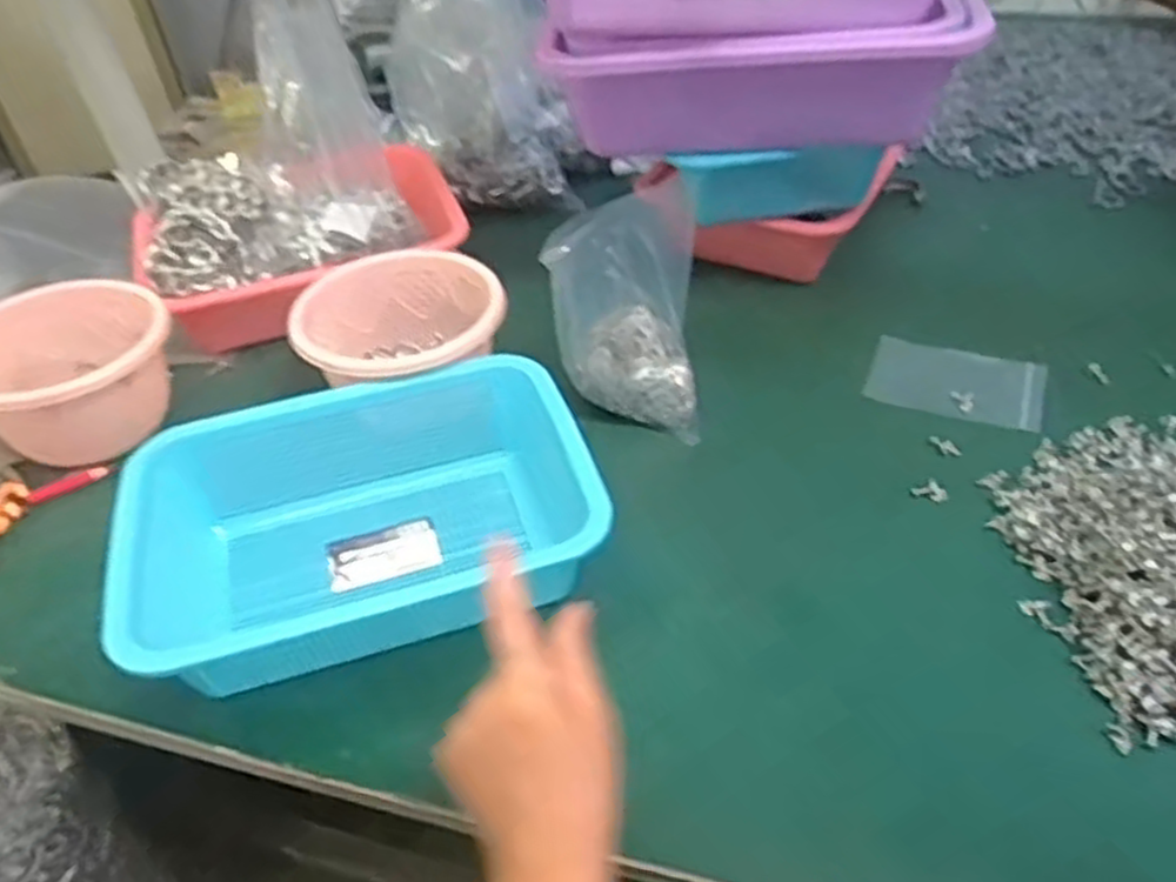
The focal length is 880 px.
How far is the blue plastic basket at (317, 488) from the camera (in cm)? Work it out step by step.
Edge pixels: (101, 607), (597, 465)
Real span ≈ 31.5 cm
Span in pixels = √((597 - 101)² + (607 - 465)²) = 516 px
Depth = focal length × real span / span in pixels = 880 × 31.5 / 516 = 53.7 cm
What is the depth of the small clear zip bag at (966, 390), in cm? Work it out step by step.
Edge pixels: (869, 368), (1043, 399)
Real span ≈ 13.4 cm
Span in pixels = √((1043 - 869)² + (399 - 368)²) = 177 px
Depth = focal length × real span / span in pixels = 880 × 13.4 / 177 = 66.6 cm
